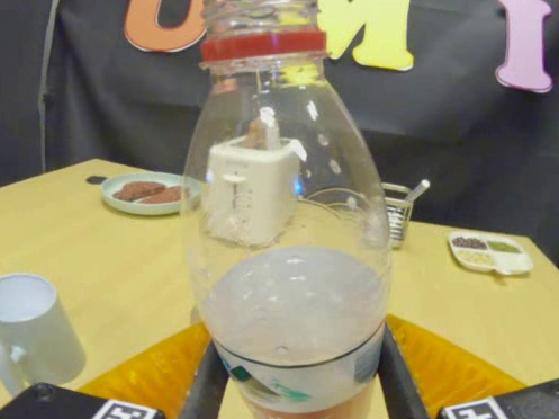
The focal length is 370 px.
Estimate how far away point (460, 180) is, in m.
0.83
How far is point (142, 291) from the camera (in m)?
0.43
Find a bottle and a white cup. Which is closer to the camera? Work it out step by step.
Bottle: pixel (286, 220), depth ~ 8.9 cm
White cup: pixel (36, 353), depth ~ 21.9 cm
Compare the depths: 8.9 < 21.9
Closer: bottle
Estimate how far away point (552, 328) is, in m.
0.38
